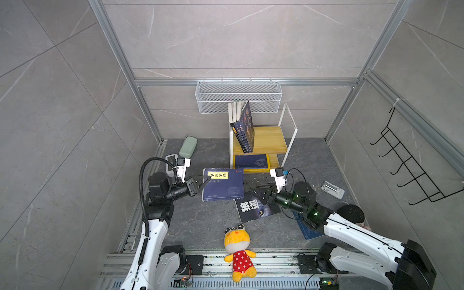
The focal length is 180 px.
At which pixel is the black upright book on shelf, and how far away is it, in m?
(230, 108), 0.791 m
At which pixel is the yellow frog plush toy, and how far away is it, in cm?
(236, 240), 74.5 cm
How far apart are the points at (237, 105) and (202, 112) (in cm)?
24.3
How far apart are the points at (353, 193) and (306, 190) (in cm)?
66.2
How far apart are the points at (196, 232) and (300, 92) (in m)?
0.936
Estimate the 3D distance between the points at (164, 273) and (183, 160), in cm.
36.1
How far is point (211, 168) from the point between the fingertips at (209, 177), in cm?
3.7
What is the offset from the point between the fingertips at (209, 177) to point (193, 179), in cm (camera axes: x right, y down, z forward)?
-5.1, -0.1, -5.1
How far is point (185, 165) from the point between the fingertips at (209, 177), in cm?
11.1
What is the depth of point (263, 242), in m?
0.810
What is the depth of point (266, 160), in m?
1.019
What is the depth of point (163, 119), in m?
1.169
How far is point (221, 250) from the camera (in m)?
0.808
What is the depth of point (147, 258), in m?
0.441
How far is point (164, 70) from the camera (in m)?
0.903
